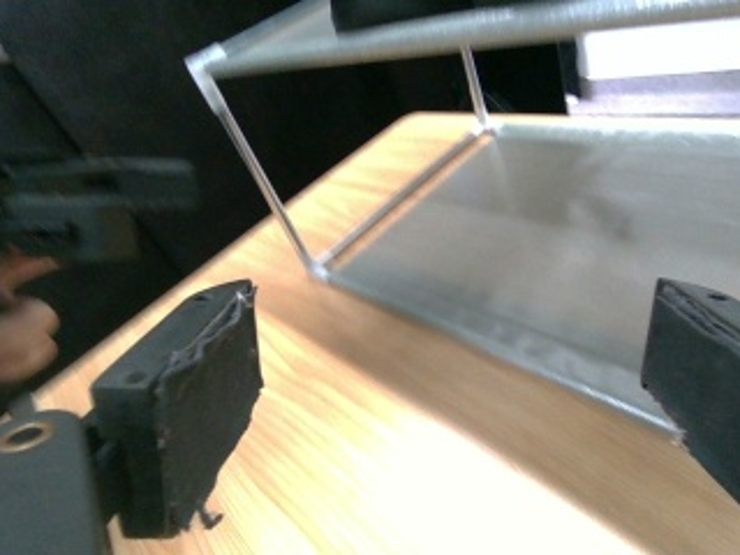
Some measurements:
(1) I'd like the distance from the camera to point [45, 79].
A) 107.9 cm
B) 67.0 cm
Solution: A
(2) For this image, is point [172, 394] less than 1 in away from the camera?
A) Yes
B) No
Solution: B
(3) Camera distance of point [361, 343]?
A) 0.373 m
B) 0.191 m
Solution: A
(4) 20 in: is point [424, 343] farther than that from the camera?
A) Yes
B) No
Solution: B
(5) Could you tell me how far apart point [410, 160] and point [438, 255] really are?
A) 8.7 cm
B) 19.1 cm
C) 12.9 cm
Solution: B
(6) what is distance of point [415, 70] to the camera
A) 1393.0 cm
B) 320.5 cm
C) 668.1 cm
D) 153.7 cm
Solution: D
